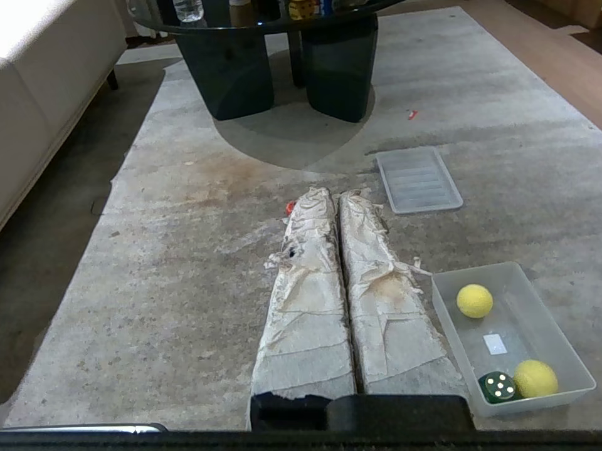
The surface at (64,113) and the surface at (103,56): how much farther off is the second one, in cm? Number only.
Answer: 29
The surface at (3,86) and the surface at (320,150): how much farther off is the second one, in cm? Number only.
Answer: 31
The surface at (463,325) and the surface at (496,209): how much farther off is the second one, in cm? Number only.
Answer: 23
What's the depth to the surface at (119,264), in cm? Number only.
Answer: 105
